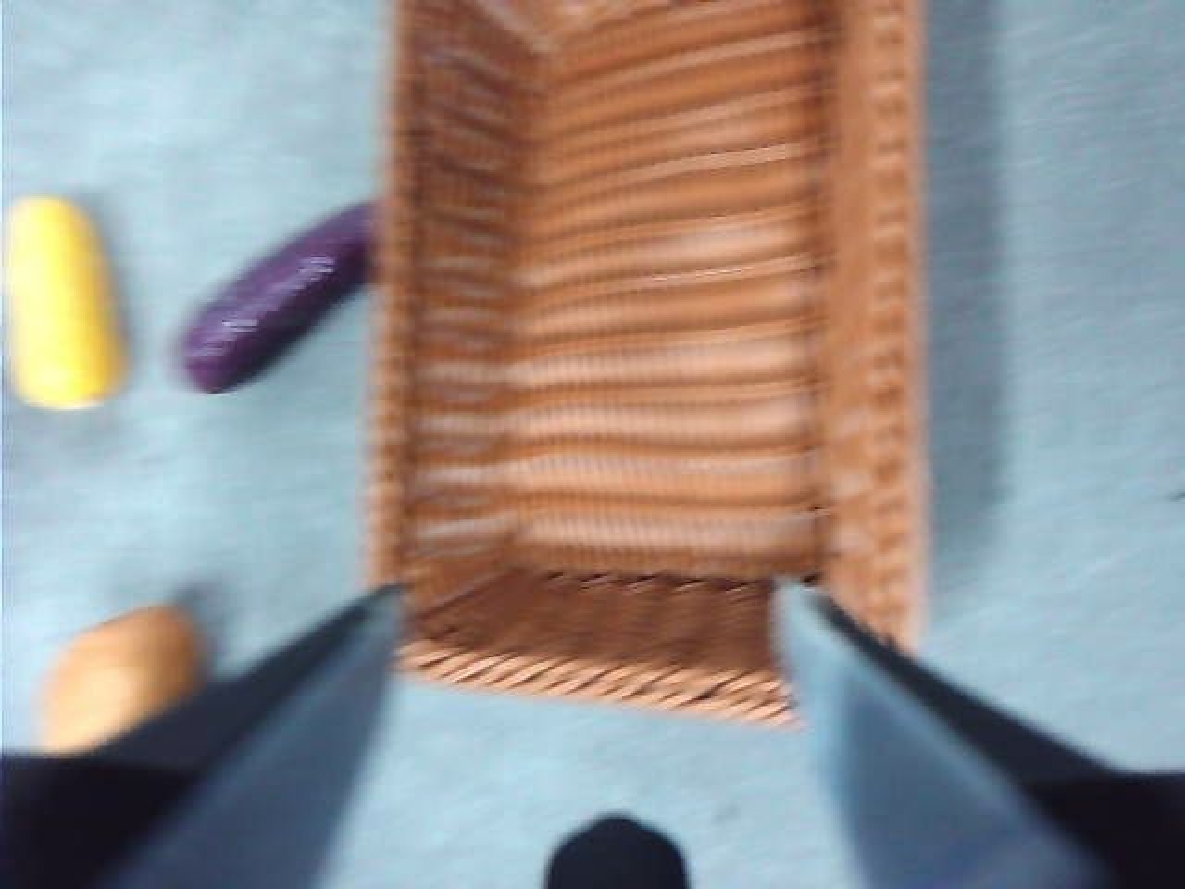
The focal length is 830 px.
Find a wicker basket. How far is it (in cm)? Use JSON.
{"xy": [648, 365], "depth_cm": 32.5}
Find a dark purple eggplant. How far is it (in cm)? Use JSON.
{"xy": [289, 287], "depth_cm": 37.4}
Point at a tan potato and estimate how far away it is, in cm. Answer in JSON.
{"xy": [130, 667], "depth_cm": 37.6}
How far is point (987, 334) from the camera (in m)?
0.283
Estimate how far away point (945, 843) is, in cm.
8.3
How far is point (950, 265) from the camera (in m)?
0.289
